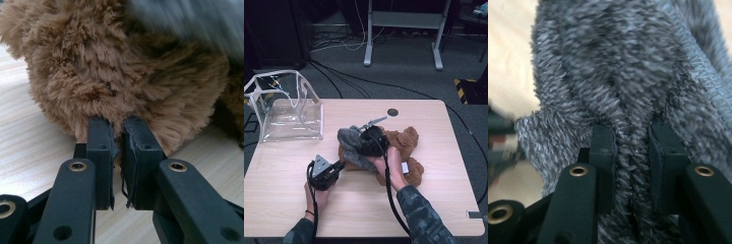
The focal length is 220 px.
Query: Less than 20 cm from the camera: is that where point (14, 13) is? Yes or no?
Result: Yes.
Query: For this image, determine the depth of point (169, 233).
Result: 6.8 cm.
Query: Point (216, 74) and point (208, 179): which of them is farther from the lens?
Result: Point (208, 179).
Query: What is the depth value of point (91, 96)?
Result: 9.9 cm.
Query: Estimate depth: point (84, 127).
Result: 10.7 cm.
